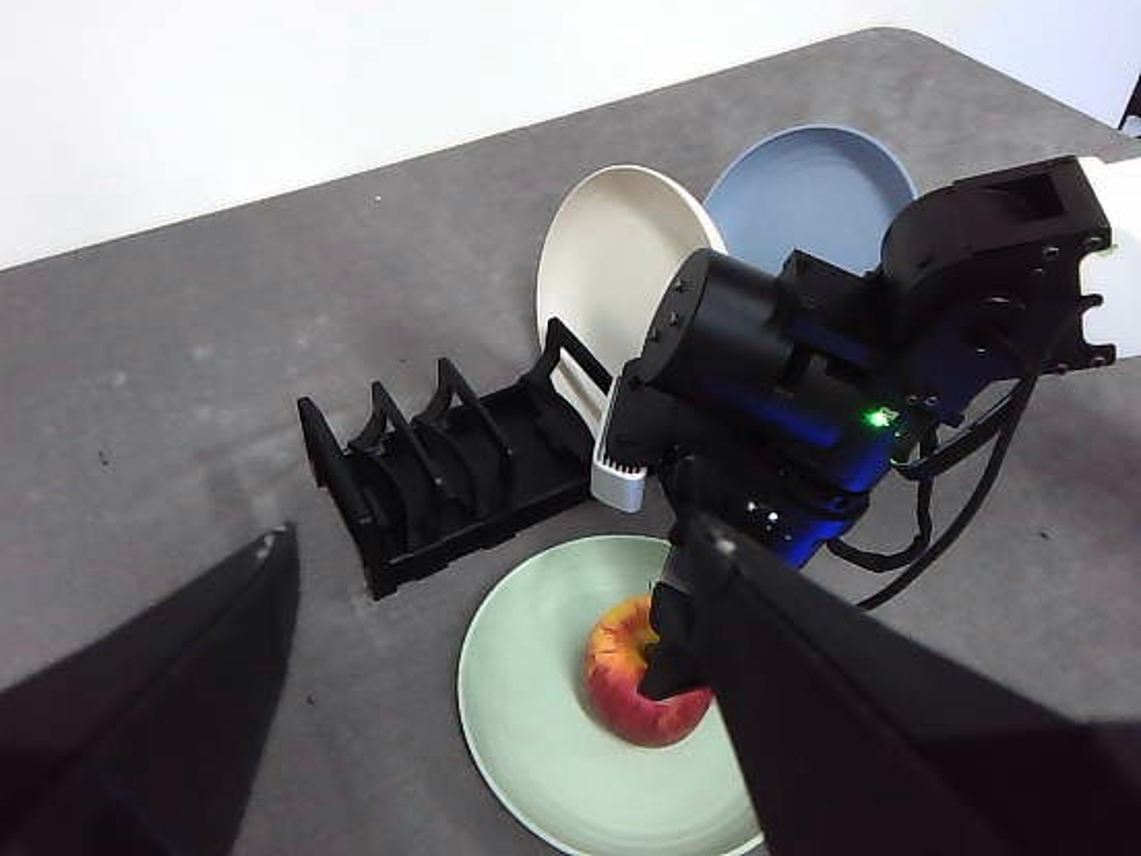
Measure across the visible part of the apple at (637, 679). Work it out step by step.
Actual size ≈ 7.3 cm
Endpoints: (599, 620), (676, 740)
Size in the image = √((676 − 599)² + (740 − 620)²) = 143 px
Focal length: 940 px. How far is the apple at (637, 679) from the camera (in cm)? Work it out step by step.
Distance from the camera = focal length × actual size ÷ size in the image = 940 × 7.3 ÷ 143 = 48.0 cm
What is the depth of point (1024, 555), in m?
0.616
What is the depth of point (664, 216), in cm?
61.5
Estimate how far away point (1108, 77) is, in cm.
151.3
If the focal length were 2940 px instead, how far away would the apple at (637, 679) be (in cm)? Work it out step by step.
Distance from the camera = focal length × actual size ÷ size in the image = 2940 × 7.3 ÷ 143 = 150.1 cm
